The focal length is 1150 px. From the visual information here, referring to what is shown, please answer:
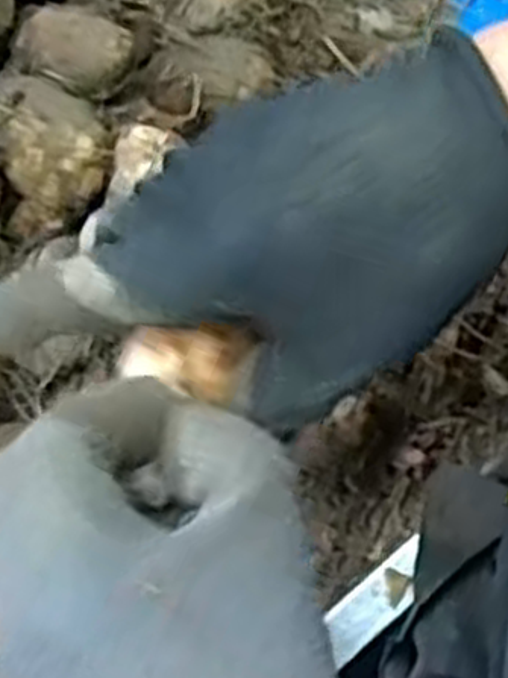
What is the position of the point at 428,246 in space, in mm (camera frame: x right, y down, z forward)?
(43, -23, 284)

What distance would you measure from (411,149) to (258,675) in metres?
0.13

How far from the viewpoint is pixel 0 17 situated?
0.47 m

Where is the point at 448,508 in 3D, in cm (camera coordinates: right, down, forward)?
(6.8, 5.9, 40.2)

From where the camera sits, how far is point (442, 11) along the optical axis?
551mm

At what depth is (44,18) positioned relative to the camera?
483 mm

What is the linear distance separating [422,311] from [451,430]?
21.4 centimetres

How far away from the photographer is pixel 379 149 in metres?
0.29

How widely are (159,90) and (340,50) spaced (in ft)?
0.29

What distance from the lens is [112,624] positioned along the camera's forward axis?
0.26 meters

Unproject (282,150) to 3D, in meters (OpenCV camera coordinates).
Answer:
(0.007, -0.048, 0.292)

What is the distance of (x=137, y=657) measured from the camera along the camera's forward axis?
0.26 m

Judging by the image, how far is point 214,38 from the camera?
504 mm

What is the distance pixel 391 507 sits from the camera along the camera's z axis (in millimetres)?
490

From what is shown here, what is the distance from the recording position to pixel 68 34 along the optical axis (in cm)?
47.4
